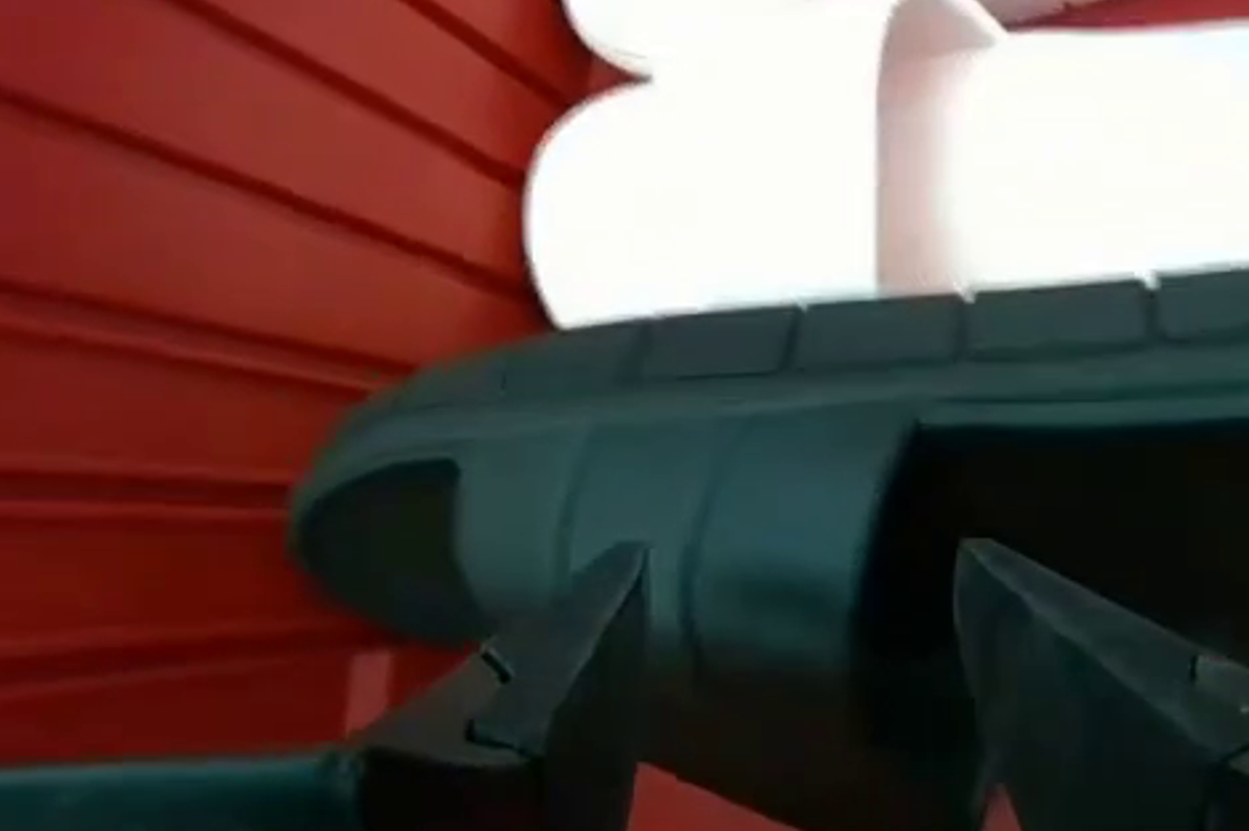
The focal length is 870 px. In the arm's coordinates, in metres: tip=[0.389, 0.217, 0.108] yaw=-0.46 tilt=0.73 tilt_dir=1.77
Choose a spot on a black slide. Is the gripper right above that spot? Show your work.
Black slide: at (747, 507)
Spot straight below the gripper: (848, 572)
Error right in the image ~ -0.016 m
Error up in the image ~ 0.010 m
Image right, in the arm's axes = (cos(yaw), sin(yaw)) = (cos(-0.46), sin(-0.46)) = (0.896, -0.444)
Image up, in the arm's axes = (-sin(yaw), cos(yaw)) = (0.444, 0.896)
Move = error right * image right + error up * image up = -0.016 * (0.896, -0.444) + 0.010 * (0.444, 0.896) = (-0.010, 0.016) m
Target = tip + move = (0.389, 0.217) + (-0.010, 0.016) = (0.379, 0.233) m
Distance to move = sqrt((-0.010)**2 + 0.016**2) = 0.019 m
Lined up (within 0.02 m)? 0.019 < 0.02, so yes
